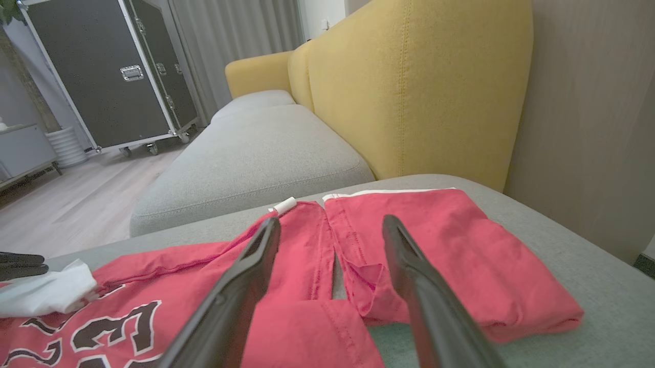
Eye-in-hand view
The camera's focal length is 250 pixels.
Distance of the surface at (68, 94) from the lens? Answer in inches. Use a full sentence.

The surface at (68, 94) appears at a camera distance of 77 in.

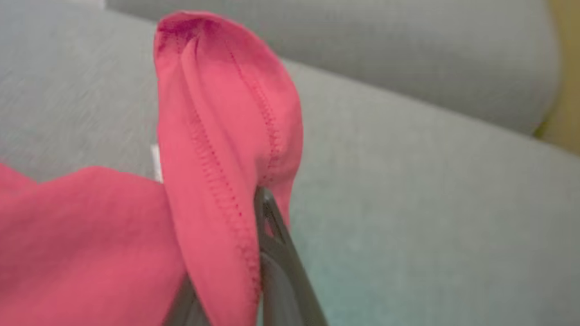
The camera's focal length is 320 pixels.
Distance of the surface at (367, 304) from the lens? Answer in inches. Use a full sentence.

The surface at (367, 304) appears at a camera distance of 5 in.

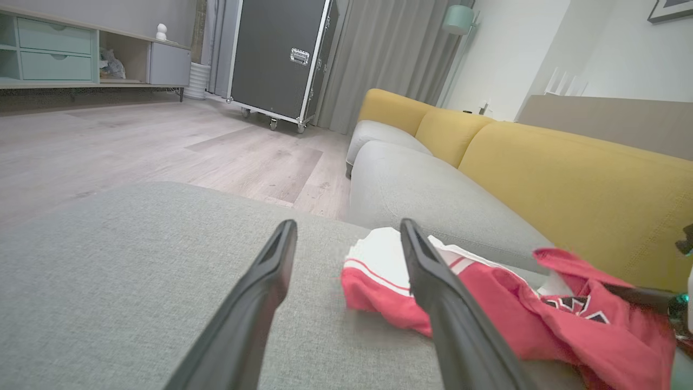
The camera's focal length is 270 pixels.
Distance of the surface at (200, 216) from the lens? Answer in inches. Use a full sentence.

The surface at (200, 216) appears at a camera distance of 13 in.

